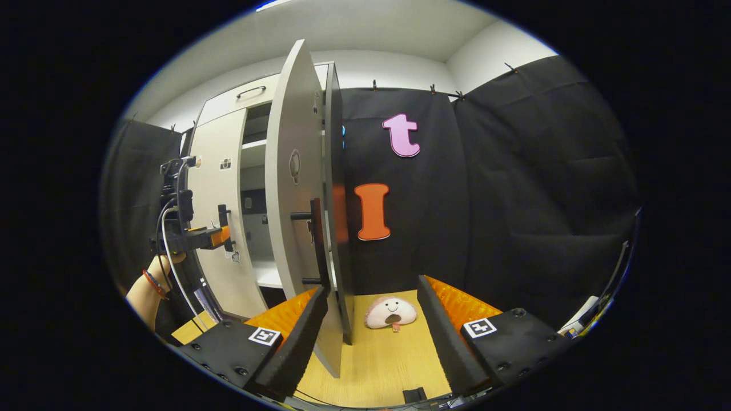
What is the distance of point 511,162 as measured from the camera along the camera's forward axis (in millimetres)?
662

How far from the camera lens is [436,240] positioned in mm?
903

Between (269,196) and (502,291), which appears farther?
(502,291)

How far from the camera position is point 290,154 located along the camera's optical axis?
195 mm

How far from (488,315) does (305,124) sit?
34.0cm

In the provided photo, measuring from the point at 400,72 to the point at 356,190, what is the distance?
3.165 feet

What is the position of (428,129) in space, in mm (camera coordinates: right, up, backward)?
(331, 490, -859)

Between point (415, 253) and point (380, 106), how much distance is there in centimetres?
90.3

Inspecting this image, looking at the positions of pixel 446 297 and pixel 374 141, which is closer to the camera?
pixel 446 297

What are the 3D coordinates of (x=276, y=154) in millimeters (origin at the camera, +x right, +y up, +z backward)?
(-88, 62, -155)

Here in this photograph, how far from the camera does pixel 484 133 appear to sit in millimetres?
776

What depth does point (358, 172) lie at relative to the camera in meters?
0.837

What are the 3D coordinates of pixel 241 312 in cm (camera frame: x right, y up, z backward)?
(-36.8, -34.4, -36.1)

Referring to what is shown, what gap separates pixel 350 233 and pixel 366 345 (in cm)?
56.3

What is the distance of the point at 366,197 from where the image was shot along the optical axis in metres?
0.847

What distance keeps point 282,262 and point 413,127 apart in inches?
36.81

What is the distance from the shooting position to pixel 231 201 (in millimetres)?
343

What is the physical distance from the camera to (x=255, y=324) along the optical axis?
0.071 metres

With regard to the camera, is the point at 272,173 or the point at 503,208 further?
the point at 503,208

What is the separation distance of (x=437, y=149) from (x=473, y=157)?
228mm

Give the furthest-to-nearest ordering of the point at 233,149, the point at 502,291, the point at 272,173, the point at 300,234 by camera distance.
the point at 502,291
the point at 233,149
the point at 300,234
the point at 272,173

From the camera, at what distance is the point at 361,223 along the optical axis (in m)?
0.853

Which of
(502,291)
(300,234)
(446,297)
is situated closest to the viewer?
(446,297)
